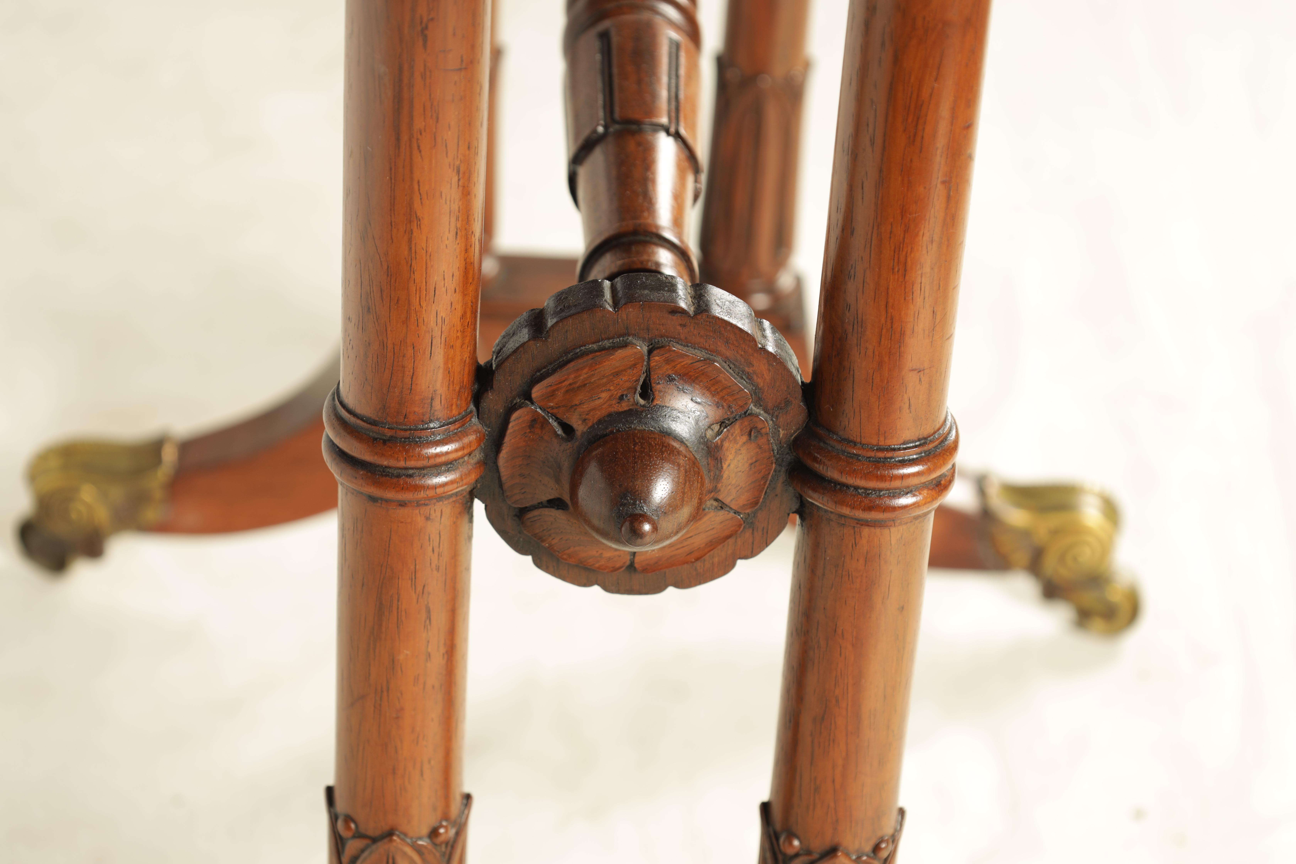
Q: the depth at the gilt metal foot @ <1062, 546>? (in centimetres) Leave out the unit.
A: 101.5
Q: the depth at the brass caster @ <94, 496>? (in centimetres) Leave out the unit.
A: 100.5
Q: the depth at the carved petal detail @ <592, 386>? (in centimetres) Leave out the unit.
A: 72.9
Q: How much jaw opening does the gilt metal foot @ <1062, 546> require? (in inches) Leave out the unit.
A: 1.7
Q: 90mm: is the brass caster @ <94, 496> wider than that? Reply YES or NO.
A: NO
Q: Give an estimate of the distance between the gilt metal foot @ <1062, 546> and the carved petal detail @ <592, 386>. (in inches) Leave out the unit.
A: 13.5
